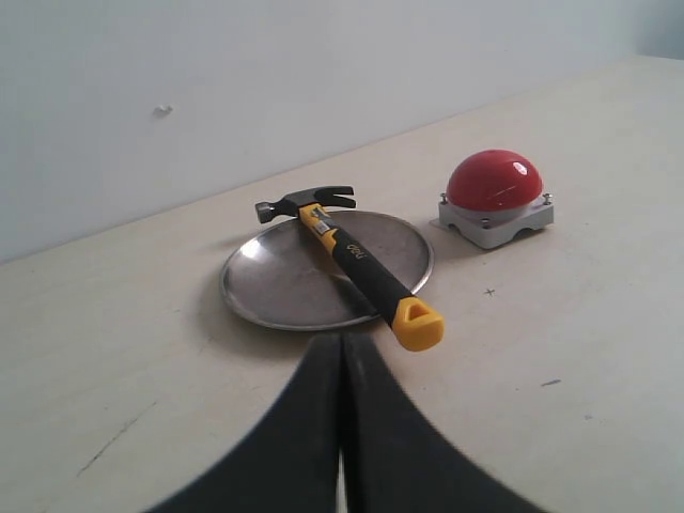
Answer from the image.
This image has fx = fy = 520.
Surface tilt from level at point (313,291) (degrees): 2
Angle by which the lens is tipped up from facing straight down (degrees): 58
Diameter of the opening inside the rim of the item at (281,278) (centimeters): 19
